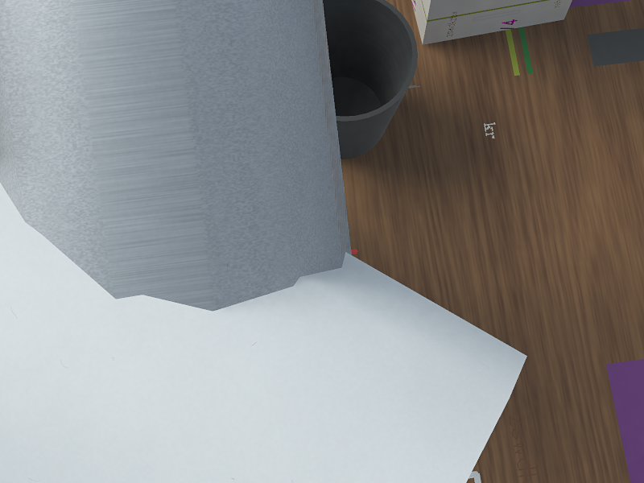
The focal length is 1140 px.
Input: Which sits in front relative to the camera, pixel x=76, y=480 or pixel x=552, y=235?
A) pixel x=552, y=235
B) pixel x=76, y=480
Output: B
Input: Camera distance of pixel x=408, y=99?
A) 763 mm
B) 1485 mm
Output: A
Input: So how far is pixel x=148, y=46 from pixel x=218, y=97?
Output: 15 mm.
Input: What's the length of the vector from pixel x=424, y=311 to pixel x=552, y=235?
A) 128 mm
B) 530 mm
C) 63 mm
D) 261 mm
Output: B
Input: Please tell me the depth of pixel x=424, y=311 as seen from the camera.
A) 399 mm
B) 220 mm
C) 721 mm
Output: B
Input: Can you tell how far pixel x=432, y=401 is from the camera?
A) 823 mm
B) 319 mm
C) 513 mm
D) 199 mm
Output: D
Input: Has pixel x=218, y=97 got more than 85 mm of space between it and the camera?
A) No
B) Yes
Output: B
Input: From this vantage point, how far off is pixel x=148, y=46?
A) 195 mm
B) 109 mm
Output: A
